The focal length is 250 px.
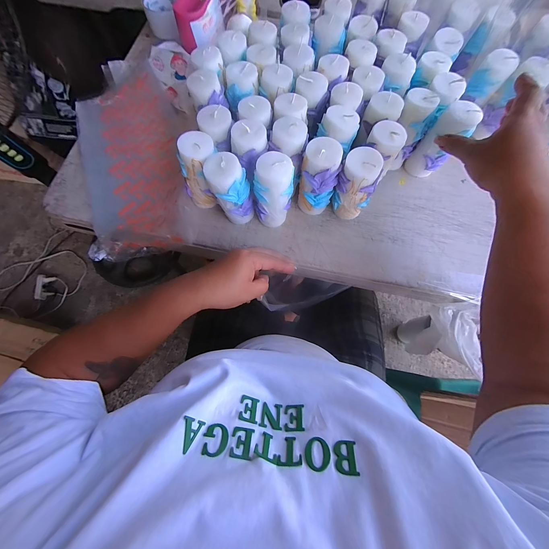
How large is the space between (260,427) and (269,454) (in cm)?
2.3

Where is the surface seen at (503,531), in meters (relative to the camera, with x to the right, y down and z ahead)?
(0.122, 0.137, 0.130)

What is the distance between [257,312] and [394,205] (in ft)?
1.068

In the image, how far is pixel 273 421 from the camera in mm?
210

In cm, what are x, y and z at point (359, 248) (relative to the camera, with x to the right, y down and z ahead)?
(13.5, -4.1, 39.0)

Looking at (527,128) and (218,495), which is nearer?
(218,495)

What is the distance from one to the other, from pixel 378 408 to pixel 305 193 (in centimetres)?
28.3

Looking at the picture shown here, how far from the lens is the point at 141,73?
0.453 metres

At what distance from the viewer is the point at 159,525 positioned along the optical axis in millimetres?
137

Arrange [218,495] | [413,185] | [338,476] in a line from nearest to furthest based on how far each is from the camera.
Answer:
[218,495] < [338,476] < [413,185]

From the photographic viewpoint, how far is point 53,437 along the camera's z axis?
0.650ft

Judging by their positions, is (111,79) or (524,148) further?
(111,79)

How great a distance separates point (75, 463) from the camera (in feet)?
0.612

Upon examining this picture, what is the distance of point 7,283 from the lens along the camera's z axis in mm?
1141

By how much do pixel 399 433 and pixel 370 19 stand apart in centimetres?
57.3

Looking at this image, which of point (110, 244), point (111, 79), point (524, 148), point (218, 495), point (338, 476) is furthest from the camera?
point (111, 79)

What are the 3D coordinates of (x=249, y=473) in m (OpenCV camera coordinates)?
(-0.017, 0.135, 0.166)

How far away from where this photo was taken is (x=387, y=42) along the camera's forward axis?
0.386 meters

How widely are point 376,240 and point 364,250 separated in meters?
0.028

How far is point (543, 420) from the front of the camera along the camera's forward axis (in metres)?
0.195

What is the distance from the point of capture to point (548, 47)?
1.351ft

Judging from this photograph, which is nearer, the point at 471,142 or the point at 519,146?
the point at 519,146

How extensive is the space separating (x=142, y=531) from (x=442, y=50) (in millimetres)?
664
